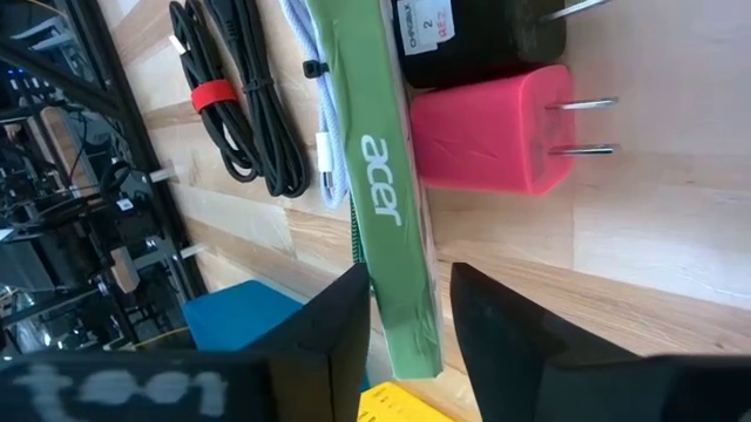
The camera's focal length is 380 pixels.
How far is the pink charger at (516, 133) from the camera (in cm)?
10.0
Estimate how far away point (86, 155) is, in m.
1.57
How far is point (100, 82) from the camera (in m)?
0.45
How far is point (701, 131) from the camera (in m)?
0.10
